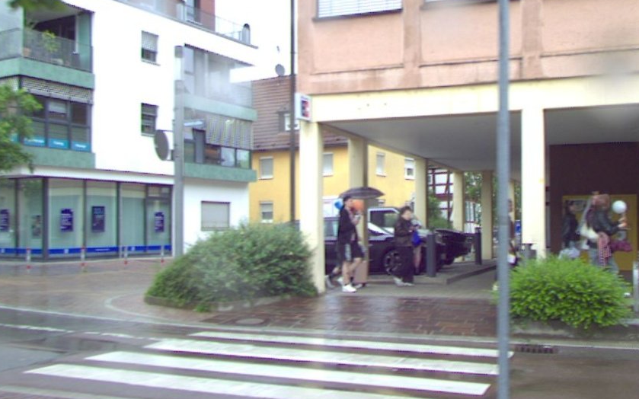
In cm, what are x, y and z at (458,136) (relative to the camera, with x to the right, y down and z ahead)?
(306, -134, 1688)

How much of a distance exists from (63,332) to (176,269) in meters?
3.17

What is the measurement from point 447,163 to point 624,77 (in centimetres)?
1224

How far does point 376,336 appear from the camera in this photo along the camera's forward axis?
9.86m

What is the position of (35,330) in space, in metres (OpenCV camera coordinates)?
(-3.88, 1.72, 10.24)

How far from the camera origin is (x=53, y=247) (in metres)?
27.6

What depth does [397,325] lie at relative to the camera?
10.6 meters

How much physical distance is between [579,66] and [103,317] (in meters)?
8.42

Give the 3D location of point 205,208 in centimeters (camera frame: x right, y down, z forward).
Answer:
(-536, 39, 3517)

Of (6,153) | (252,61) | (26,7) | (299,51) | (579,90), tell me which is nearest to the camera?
(26,7)

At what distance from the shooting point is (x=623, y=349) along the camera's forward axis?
9.23m

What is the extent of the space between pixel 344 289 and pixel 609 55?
238 inches

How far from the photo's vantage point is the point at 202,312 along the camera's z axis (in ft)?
39.6

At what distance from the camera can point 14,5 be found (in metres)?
4.57

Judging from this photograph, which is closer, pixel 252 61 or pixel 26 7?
pixel 26 7

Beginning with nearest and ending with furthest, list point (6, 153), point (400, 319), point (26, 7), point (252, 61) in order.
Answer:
point (26, 7) < point (400, 319) < point (6, 153) < point (252, 61)

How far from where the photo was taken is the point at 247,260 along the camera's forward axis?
12.5 metres

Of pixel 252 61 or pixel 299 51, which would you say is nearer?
pixel 299 51

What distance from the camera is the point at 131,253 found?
3092 centimetres

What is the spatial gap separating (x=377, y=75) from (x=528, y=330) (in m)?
5.29

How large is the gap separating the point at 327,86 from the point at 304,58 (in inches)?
26.7

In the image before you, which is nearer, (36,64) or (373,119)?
(373,119)

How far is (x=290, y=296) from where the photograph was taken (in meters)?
13.1
